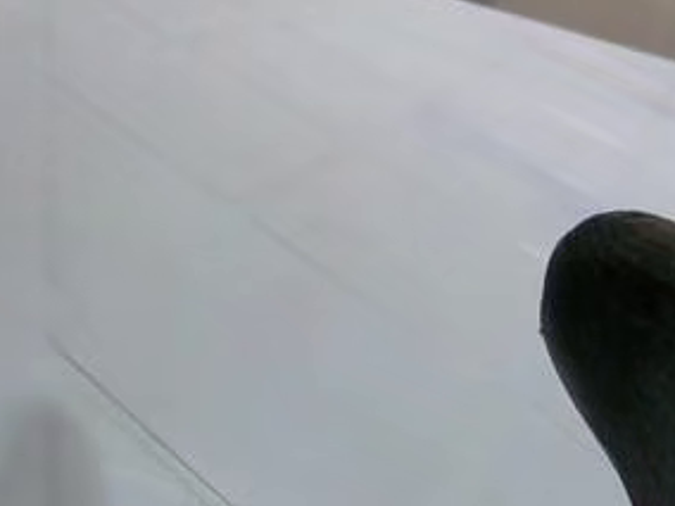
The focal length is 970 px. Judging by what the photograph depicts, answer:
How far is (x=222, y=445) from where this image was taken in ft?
0.76

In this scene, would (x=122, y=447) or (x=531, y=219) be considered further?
(x=531, y=219)

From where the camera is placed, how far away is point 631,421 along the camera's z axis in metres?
0.09

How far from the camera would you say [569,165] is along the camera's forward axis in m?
0.53

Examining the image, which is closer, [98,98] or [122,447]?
[122,447]

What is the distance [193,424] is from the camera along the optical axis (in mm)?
232

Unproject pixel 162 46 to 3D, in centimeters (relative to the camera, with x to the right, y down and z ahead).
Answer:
(-8.6, -10.2, 46.7)

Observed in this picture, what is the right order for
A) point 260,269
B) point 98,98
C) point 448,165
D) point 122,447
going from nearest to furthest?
point 122,447 → point 260,269 → point 98,98 → point 448,165

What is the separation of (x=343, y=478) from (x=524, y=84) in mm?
483

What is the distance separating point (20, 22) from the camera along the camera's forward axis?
0.42 meters

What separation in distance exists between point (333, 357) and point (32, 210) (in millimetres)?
101

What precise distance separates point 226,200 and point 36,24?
16.0cm

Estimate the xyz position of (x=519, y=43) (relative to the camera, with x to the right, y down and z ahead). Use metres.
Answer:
(0.140, -0.164, 0.773)

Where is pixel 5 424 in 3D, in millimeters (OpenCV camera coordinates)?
(-72, 37, 206)

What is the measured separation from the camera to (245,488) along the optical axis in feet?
0.72

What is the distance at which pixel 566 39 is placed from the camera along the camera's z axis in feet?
2.73

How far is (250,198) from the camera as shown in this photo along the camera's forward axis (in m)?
0.35

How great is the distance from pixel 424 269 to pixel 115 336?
0.447 ft

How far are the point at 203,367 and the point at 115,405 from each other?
0.106 ft

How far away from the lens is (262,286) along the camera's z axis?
0.30 meters

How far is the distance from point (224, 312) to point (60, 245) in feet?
0.17

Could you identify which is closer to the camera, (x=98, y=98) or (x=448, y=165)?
(x=98, y=98)

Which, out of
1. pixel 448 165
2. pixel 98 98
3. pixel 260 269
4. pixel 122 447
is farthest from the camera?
pixel 448 165
